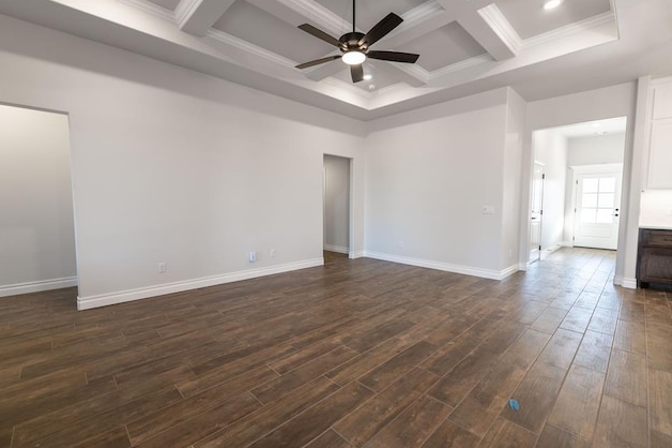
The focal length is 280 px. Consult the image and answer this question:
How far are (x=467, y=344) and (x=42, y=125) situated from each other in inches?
238

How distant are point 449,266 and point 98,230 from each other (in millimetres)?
5287

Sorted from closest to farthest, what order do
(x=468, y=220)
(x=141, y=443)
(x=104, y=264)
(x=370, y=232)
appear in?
(x=141, y=443) → (x=104, y=264) → (x=468, y=220) → (x=370, y=232)

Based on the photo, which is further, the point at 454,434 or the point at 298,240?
the point at 298,240

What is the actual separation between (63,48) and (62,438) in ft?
12.3

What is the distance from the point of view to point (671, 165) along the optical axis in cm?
398

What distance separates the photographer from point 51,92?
120 inches

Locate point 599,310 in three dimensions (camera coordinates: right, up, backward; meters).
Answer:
(3.12, -1.02, -3.37)

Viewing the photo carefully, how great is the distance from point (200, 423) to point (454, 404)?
5.03 ft

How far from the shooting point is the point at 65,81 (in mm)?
3109

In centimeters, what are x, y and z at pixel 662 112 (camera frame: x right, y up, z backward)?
(458, 157, -399)

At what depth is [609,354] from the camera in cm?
241

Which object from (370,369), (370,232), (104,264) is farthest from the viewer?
(370,232)

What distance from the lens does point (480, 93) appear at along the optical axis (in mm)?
4720

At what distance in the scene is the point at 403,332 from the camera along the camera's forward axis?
279cm

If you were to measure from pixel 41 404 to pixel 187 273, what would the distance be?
233 cm

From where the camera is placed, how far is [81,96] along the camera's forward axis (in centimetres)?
320

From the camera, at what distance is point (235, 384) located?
6.57 ft

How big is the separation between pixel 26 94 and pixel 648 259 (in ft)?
26.1

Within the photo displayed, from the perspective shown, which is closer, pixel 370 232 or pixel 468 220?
pixel 468 220

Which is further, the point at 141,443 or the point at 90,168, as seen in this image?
the point at 90,168

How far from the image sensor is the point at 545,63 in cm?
372

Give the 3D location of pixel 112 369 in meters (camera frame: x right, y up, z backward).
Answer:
(-1.71, -1.11, -2.17)
